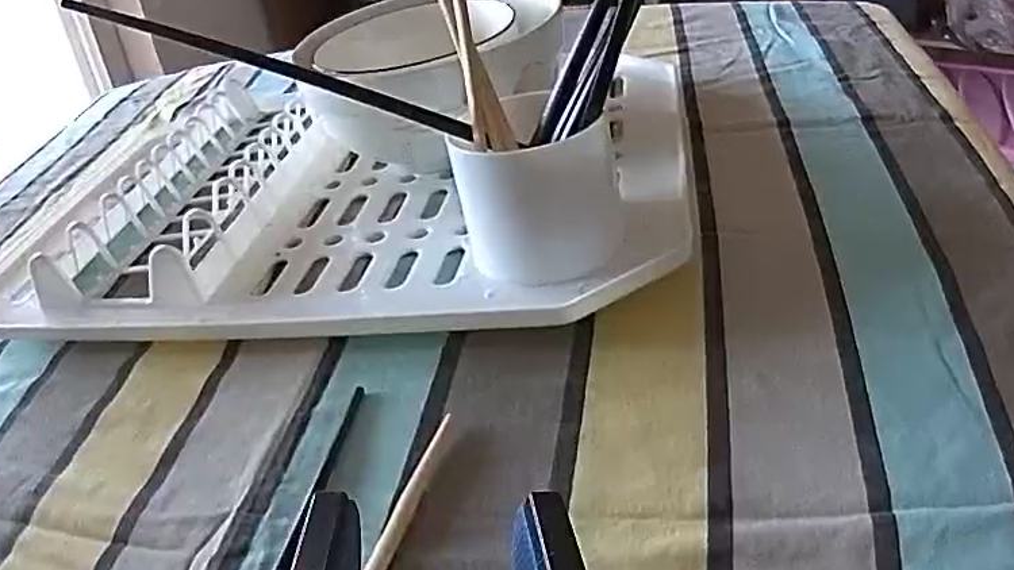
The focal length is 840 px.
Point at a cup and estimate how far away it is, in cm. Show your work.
Location: (544, 212)
Edges: (463, 217), (618, 194)
Size in pixels = √((618 - 463)² + (217 - 194)²) = 157 px
Actual size ≈ 6.3 cm
Distance from the camera = focal length · actual size / size in pixels = 840 · 6.3 / 157 = 33.7 cm
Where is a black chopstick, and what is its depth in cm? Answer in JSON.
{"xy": [423, 114], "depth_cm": 33.0}
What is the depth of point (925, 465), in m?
0.23
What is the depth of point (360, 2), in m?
1.57
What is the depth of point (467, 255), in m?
0.38
